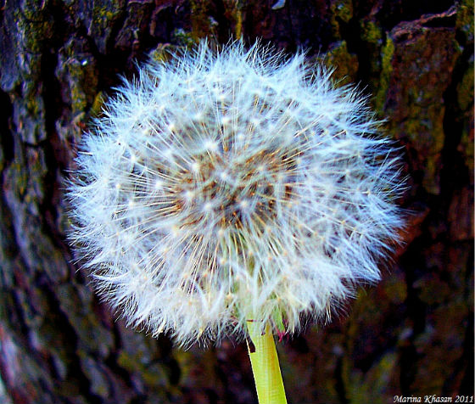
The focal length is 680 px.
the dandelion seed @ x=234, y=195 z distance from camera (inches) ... 3.6
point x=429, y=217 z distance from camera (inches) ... 4.5
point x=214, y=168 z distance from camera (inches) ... 3.6
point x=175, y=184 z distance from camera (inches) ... 3.7
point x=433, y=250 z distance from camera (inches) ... 4.6
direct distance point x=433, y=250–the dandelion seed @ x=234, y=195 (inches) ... 1.8
